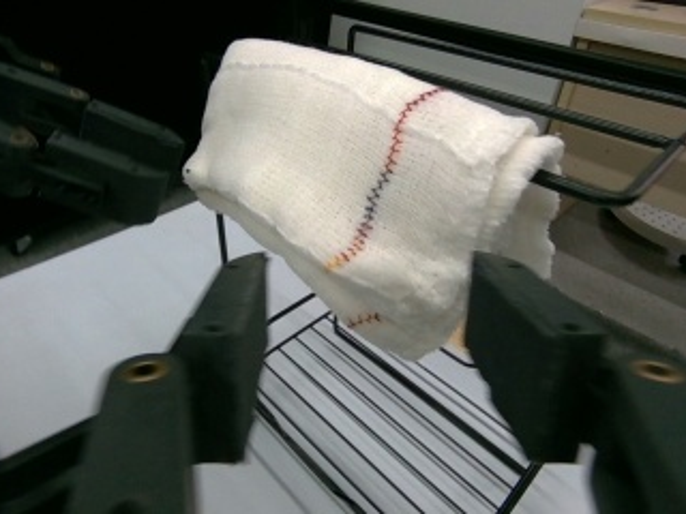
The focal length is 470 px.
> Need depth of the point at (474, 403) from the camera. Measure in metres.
0.379
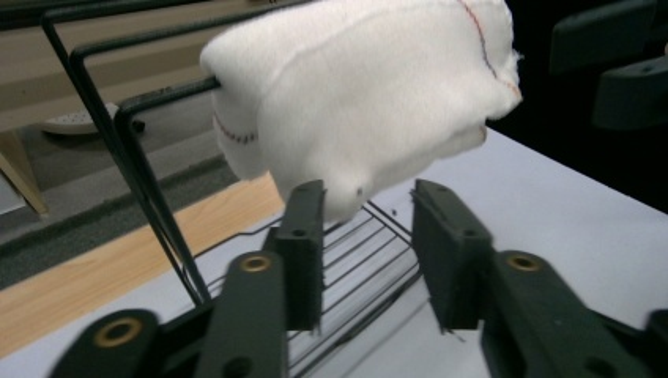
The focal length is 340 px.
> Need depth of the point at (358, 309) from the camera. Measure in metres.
0.332
